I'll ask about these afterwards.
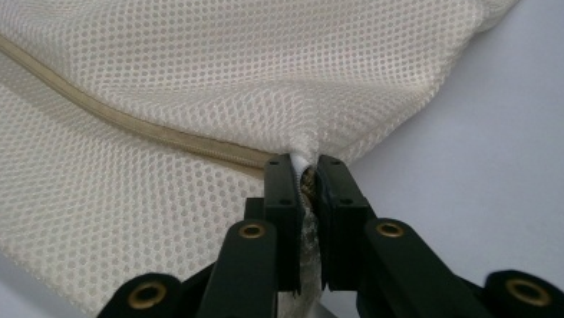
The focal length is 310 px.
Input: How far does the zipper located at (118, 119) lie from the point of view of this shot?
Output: 6.0 inches
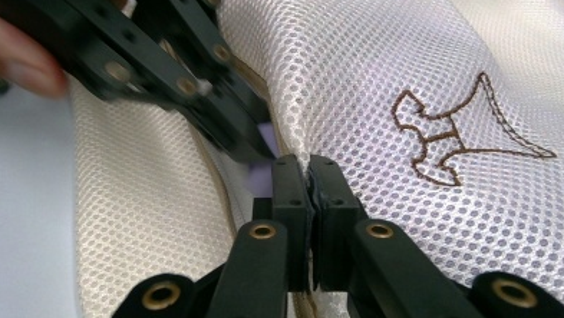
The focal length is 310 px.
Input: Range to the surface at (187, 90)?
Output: 4.5 inches
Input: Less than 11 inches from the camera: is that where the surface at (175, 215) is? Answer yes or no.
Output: Yes
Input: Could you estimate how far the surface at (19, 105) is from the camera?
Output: 7.6 inches
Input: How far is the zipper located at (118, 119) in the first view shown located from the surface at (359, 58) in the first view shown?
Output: 5.1 inches
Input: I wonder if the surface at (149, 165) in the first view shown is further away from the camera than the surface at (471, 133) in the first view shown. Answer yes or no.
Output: No
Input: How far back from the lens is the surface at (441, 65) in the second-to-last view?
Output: 6.7 inches
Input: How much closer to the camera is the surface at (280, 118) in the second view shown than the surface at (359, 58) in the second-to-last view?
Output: 2.2 inches
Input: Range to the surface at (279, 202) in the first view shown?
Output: 3.0 inches
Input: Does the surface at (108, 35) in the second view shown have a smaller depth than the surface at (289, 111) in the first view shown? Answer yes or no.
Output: Yes
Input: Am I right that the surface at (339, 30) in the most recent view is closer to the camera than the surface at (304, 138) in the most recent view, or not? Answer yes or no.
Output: No
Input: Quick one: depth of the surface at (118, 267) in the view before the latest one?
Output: 4.2 inches
